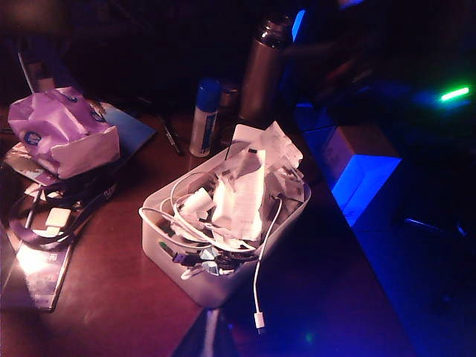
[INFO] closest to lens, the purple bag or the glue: purple bag
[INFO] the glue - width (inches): 1.5
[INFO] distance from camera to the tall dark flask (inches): 25.2
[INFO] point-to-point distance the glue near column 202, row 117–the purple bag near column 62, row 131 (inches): 8.1
